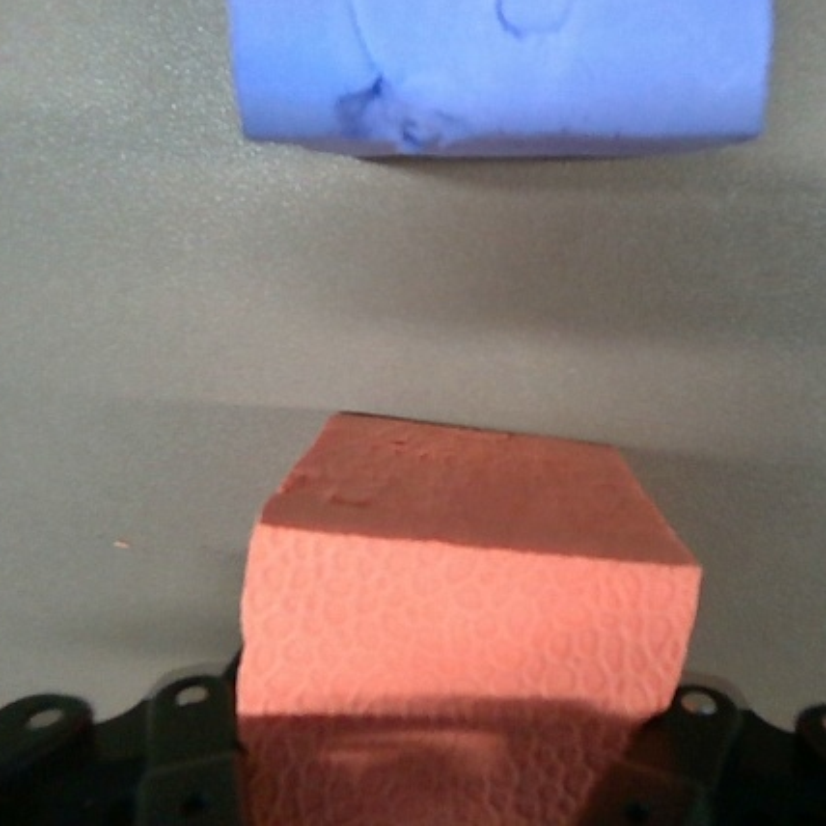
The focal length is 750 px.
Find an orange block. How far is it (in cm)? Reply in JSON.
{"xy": [468, 616], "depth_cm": 10.4}
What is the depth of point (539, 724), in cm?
10.6
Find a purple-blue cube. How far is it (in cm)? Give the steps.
Position in the image: (500, 16)
Edges: (228, 29), (772, 29)
Apparent size = 772 - 228 = 544 px
Actual size: about 6.1 cm
Distance from the camera = focal length * actual size / apparent size = 750 * 6.1 / 544 = 8.4 cm
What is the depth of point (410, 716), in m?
0.105
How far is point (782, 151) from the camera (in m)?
0.143
